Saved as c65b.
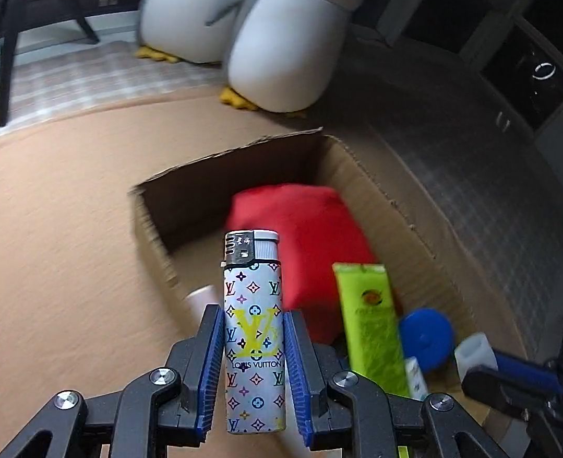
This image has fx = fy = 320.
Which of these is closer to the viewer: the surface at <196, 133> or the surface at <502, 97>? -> surface at <196, 133>
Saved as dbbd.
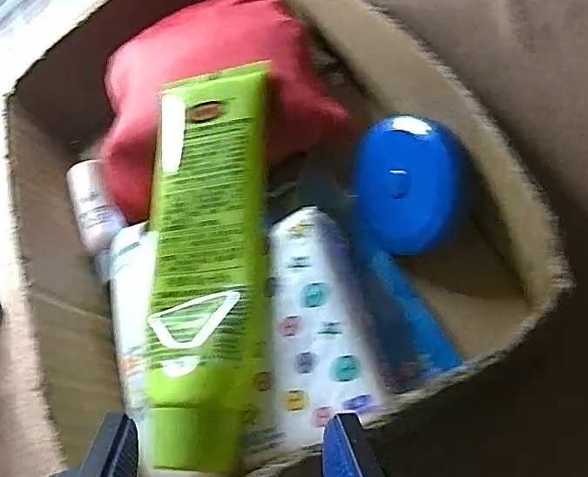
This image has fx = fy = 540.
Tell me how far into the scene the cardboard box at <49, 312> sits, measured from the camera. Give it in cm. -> 20.3
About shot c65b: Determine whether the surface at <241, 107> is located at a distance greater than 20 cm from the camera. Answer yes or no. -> yes
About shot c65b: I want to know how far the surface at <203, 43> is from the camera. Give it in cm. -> 33.6
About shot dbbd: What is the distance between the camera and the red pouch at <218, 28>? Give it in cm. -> 24.5
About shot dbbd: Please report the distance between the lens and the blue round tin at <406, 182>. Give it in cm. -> 18.8
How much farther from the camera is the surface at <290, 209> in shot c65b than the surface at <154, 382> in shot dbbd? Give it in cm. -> 5.4
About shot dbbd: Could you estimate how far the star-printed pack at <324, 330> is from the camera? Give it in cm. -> 16.7
